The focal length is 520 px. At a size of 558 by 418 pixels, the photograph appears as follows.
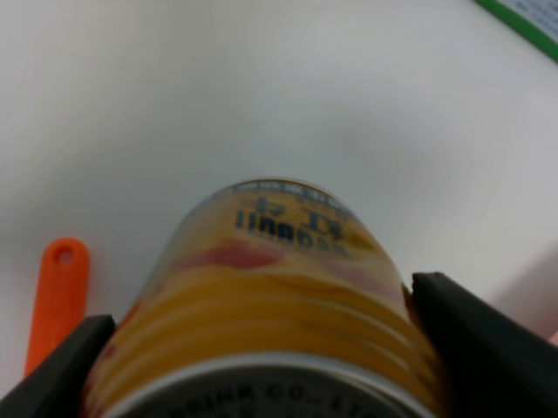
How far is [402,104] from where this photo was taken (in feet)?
0.64

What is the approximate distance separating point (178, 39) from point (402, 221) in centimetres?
10.3

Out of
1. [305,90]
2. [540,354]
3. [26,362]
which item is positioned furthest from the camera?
[305,90]

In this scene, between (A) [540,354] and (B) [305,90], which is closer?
(A) [540,354]

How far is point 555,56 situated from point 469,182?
6.5 centimetres

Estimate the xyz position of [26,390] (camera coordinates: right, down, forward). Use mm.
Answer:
(-42, 30, 88)

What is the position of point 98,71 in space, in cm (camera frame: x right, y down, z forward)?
(-6.1, -4.8, 18.1)

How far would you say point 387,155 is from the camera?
190 millimetres

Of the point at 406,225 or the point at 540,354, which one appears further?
the point at 406,225

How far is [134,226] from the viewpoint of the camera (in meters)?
0.17

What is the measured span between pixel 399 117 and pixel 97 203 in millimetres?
111

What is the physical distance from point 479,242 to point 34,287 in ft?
0.49

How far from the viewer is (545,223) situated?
193mm

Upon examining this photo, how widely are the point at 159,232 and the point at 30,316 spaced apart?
45 millimetres

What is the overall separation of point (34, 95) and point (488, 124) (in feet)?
0.53

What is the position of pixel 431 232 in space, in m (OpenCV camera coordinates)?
(0.054, 0.007, 0.185)

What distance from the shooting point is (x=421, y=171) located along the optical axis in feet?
0.62

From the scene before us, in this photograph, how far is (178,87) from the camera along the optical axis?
0.18 m

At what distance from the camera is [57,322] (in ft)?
0.51

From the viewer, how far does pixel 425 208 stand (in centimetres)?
18.7

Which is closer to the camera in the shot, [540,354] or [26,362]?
[540,354]

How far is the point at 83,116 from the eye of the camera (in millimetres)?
177

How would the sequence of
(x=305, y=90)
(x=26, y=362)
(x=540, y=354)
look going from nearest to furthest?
(x=540, y=354) → (x=26, y=362) → (x=305, y=90)
